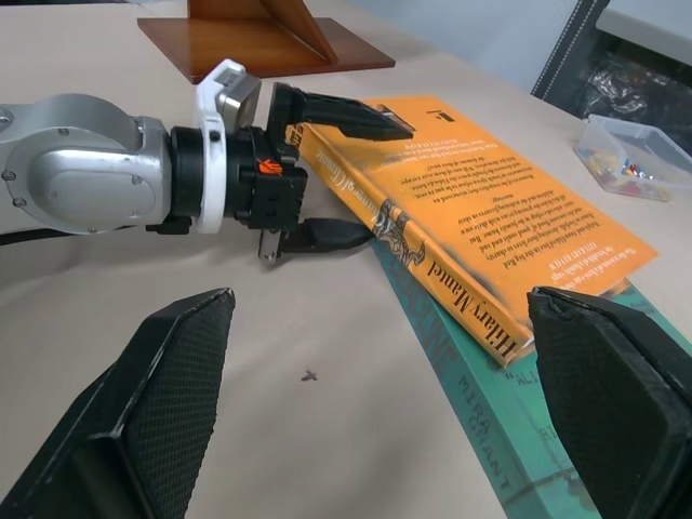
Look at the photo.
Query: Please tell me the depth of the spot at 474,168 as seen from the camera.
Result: 0.322 m
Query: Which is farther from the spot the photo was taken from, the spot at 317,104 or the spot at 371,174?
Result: The spot at 371,174
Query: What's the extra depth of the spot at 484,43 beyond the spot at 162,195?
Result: 0.636 m
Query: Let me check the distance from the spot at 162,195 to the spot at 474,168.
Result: 0.222 m
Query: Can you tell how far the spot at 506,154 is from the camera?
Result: 0.351 m
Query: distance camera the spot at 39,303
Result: 0.230 m
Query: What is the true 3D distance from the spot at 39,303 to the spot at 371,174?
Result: 0.208 m
